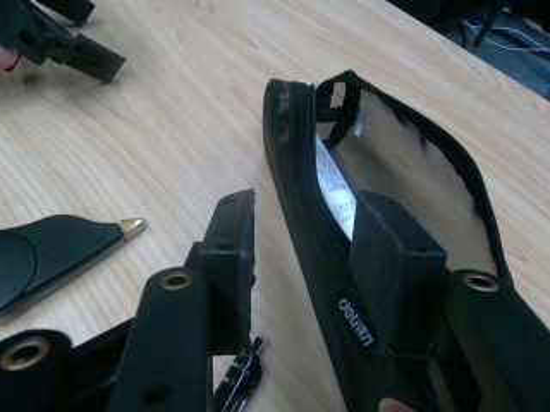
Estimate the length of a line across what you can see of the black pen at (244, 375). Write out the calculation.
True size ~ 1.5 cm
Edge pixels: (231, 367), (257, 384)
Size in pixels = sqrt((257 - 231)**2 + (384 - 367)**2) = 31 px
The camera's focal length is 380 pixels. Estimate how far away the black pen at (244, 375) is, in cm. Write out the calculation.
Depth = focal length * true size / size in pixels = 380 * 1.5 / 31 = 18.4 cm
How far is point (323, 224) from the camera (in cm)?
15.4
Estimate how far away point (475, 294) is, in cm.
6.5
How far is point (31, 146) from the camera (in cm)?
24.8
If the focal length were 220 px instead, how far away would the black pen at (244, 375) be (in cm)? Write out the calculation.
Depth = focal length * true size / size in pixels = 220 * 1.5 / 31 = 10.6 cm
